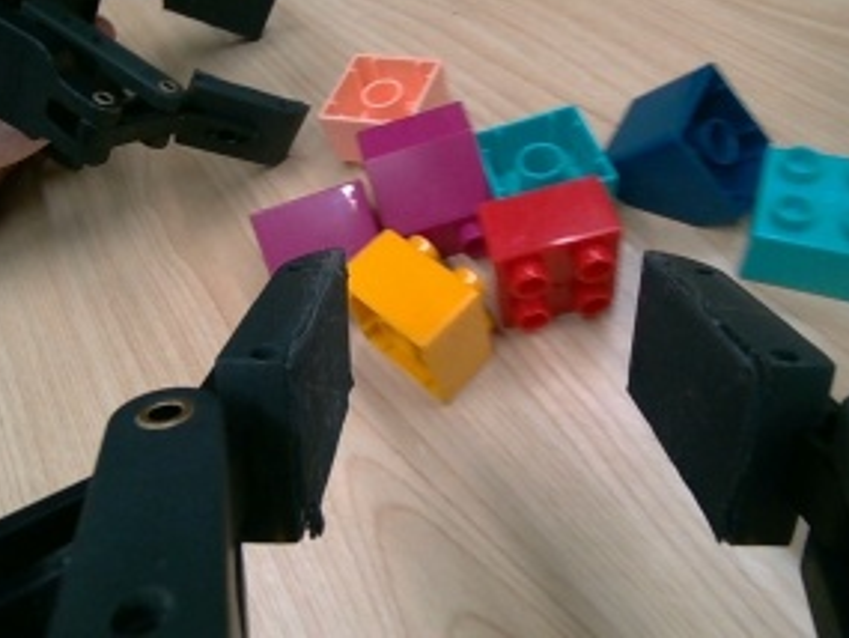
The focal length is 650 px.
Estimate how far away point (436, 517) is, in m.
0.15
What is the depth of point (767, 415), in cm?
7.3
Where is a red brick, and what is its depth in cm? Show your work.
Position in the image: (552, 272)
Opposite edges: (496, 268), (618, 239)
Apparent span = √((618 − 496)² + (268 − 239)²) = 125 px
Physical span ≈ 3.0 cm
Depth = focal length × physical span ÷ apparent span = 650 × 3.0 ÷ 125 = 15.6 cm
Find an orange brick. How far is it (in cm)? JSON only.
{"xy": [418, 308], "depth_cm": 14.8}
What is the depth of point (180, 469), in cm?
6.0
